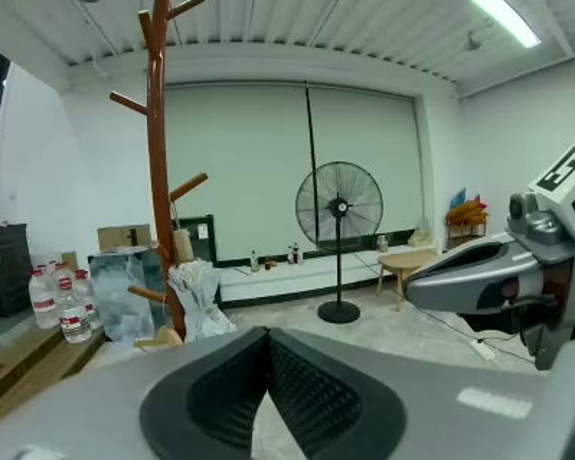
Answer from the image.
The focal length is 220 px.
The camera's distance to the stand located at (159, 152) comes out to 1.1 ft.
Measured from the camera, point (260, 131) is 7.4 ft away.
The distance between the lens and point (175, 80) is 6.2 ft.
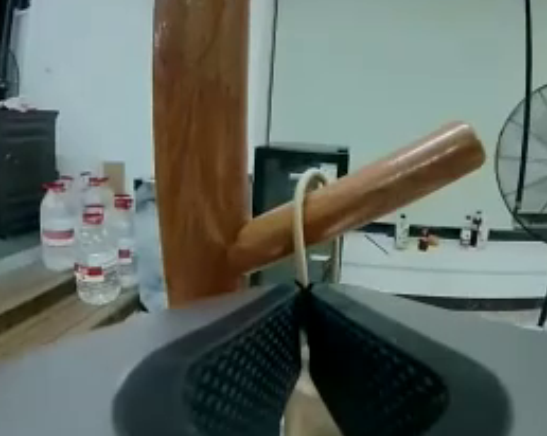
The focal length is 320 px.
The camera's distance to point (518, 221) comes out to 4.6 ft.
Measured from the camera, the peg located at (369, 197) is 0.4 ft away.
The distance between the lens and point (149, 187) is 5.3 ft.
